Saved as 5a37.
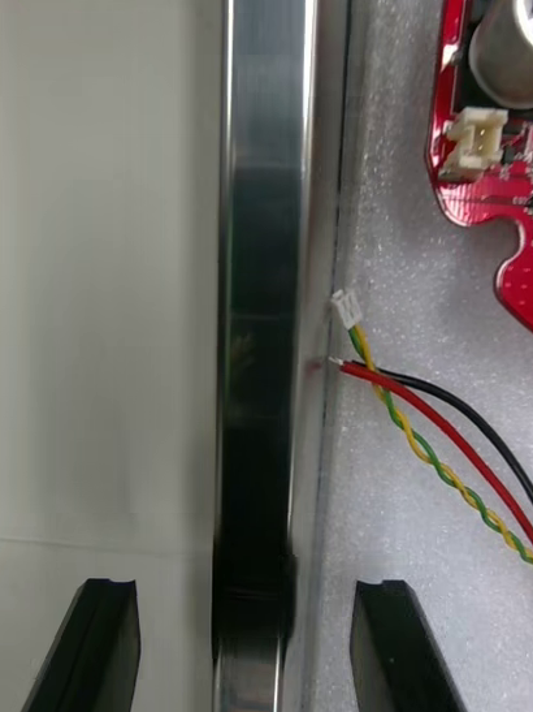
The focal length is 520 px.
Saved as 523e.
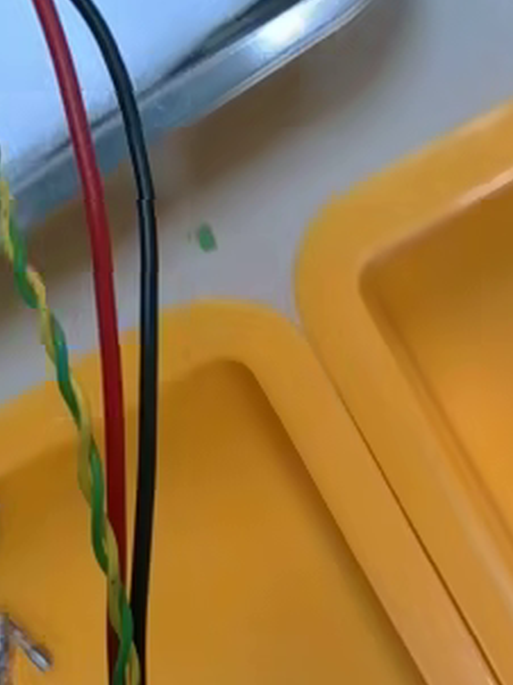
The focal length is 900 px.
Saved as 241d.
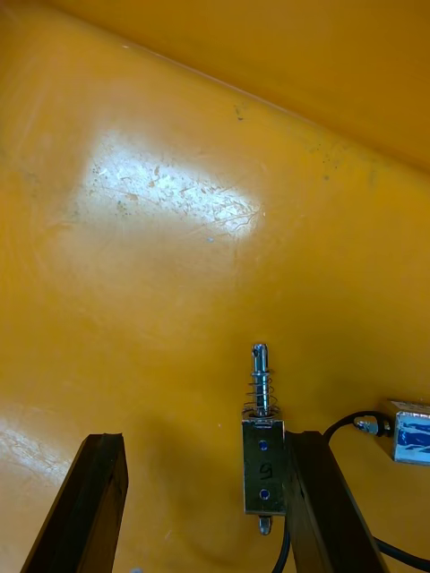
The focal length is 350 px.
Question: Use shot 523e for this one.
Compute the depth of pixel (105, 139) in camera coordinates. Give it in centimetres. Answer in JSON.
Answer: {"answer_cm": 24.6}

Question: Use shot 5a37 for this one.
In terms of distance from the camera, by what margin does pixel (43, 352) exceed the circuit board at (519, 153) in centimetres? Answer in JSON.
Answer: {"answer_cm": 2.6}

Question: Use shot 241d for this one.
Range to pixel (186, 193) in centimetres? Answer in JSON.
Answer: {"answer_cm": 13.2}

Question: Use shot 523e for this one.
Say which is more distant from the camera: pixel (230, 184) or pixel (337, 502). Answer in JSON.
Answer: {"answer": "pixel (230, 184)"}

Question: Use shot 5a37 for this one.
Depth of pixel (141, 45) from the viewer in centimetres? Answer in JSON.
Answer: {"answer_cm": 8.6}

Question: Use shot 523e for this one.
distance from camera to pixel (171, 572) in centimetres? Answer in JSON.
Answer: {"answer_cm": 29.3}

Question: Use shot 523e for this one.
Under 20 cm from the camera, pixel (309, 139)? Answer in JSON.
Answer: {"answer": false}

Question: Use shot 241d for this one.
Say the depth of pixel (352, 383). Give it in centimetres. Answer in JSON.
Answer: {"answer_cm": 12.4}

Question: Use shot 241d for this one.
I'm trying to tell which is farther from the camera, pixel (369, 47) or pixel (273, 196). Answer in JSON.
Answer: {"answer": "pixel (273, 196)"}

